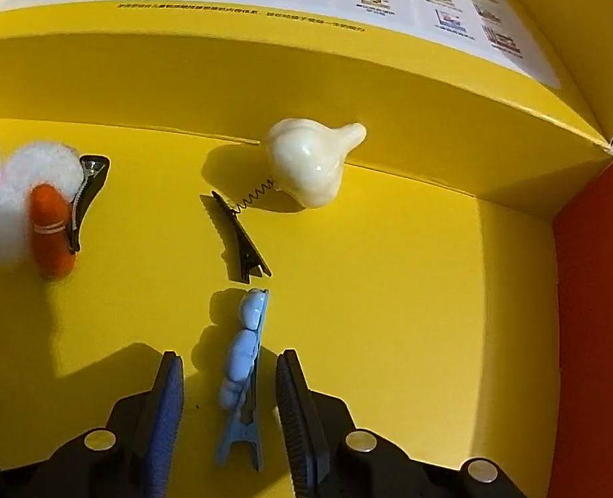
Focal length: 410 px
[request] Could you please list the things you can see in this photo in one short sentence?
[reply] There is a light blue clip, a black clip with a white bulb-shaped ornament on a spring, a fuzzy white and orange item with a black clip, a box, and a pair of gripper jaws.
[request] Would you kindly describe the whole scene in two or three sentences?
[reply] Three decorative clips lie inside a yellow box, with strong light casting shadows on its surface. A light blue clip sits between two dark gripper jaws, while a black clip with a shiny white bulb-shaped ornament on a spring lies just beyond it. At the left edge is a fuzzy white and orange item attached to a black clip.
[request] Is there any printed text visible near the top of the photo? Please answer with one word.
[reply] Yes
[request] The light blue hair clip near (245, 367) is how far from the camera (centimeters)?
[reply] 11.6
